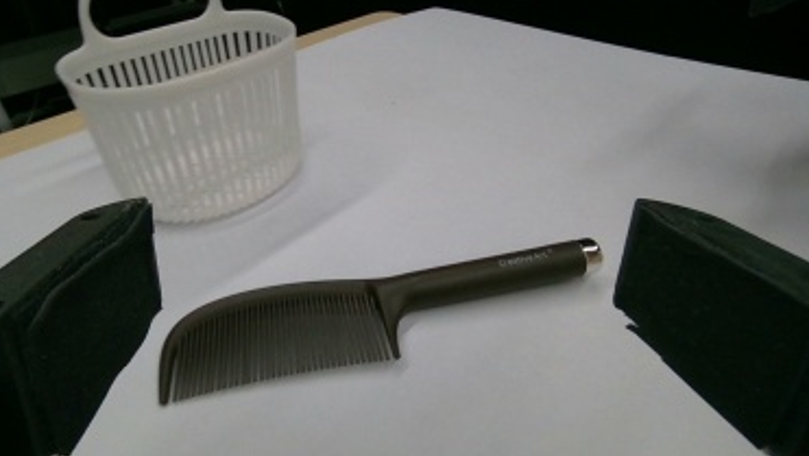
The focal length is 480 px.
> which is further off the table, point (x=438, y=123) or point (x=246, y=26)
Point (x=246, y=26).
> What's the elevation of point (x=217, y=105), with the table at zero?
Approx. 7.6 centimeters.
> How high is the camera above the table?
Approx. 18.5 centimeters.
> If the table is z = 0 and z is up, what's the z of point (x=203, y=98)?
Approx. 8.3 centimeters.
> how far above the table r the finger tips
Approx. 11.4 centimeters.
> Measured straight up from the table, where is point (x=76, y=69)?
Approx. 8.6 centimeters.
